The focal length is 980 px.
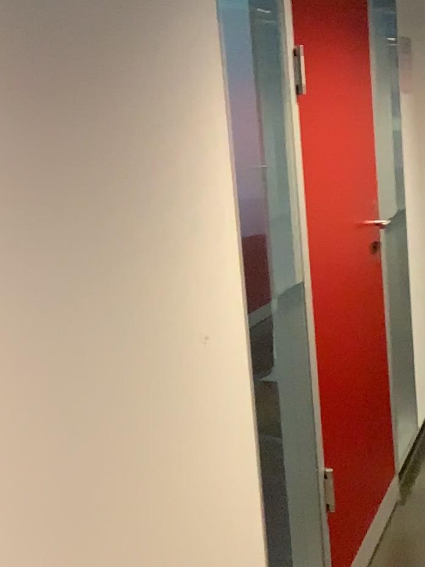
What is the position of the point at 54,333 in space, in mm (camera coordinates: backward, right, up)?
(-1390, -219, -70)

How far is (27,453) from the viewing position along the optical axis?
132cm

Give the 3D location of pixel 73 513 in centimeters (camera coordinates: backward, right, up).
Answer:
(-143, -20, -33)

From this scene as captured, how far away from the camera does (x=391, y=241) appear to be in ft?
12.0

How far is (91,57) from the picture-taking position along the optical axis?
4.90 ft

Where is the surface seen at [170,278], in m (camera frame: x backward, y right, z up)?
(-1.76, -0.07, 0.01)

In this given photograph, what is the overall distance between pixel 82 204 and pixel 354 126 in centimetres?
189

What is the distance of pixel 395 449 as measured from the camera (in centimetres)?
371

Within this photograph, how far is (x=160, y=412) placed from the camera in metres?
1.71

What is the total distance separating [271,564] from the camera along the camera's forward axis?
249 centimetres

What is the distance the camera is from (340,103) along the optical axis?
298cm

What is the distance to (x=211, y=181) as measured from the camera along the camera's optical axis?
199 centimetres

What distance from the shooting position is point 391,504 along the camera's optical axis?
3517 mm
